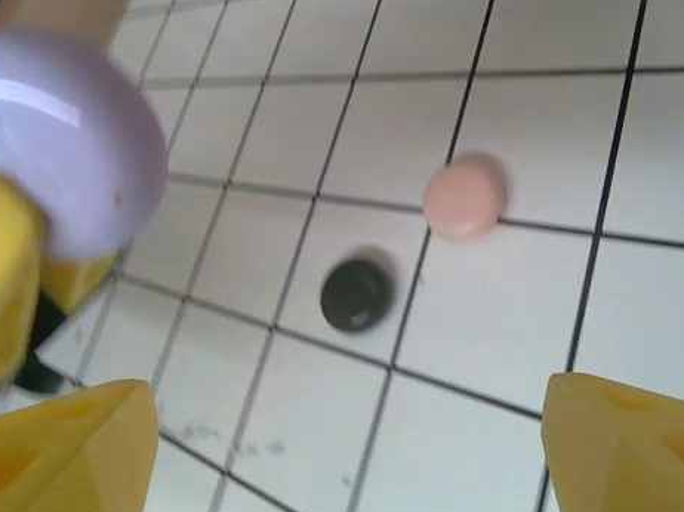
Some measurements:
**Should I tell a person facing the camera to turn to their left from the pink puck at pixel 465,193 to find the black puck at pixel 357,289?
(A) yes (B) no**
B

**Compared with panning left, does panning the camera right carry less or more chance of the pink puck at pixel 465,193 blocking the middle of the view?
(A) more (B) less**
A

